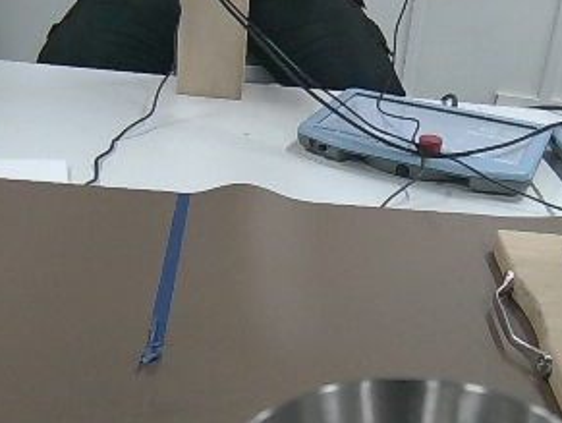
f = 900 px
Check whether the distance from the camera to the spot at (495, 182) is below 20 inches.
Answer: Nope
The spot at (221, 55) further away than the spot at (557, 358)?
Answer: Yep
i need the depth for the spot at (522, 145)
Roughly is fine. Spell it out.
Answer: Forty-five inches
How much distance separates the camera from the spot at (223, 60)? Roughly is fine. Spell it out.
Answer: Fifty-one inches
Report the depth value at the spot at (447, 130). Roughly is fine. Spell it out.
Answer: Forty-six inches
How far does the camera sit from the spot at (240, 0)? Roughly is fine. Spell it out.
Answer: Fifty inches
